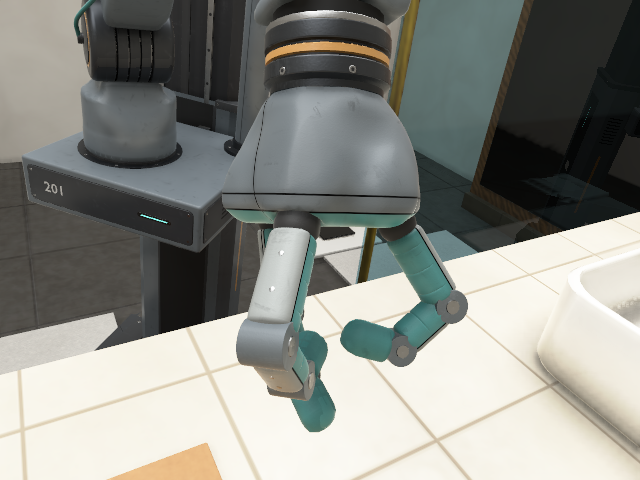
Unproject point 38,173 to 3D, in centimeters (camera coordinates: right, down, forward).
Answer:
(-42.7, -10.1, 73.6)

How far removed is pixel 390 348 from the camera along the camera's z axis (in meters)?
0.24

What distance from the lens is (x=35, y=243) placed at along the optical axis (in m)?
2.18

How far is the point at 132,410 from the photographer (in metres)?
0.41

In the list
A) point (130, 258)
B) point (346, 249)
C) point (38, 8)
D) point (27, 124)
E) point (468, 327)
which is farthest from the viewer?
point (27, 124)

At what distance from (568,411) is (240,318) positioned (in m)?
0.34

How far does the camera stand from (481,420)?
17.20 inches

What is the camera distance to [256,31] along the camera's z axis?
76.5 centimetres

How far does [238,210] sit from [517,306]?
481 millimetres

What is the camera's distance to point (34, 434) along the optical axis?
37.8cm

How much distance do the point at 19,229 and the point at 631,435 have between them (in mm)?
2500

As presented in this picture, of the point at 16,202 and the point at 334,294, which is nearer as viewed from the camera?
the point at 334,294

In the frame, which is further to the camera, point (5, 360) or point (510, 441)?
point (5, 360)

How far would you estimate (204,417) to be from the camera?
16.08 inches

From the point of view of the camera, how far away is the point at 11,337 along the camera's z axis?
1645mm

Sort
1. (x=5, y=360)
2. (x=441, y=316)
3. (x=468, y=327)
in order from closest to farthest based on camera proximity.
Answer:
(x=441, y=316) → (x=468, y=327) → (x=5, y=360)

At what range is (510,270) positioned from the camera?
667mm

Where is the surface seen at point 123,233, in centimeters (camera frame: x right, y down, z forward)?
(-94.5, -3.1, 233.2)

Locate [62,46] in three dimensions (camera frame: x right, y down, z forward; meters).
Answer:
(-1.446, -1.087, 2.722)

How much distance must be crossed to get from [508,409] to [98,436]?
1.171 ft

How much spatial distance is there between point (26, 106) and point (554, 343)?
10.210 ft

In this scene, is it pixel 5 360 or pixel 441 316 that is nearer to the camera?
pixel 441 316

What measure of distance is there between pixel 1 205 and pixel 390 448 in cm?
265.0
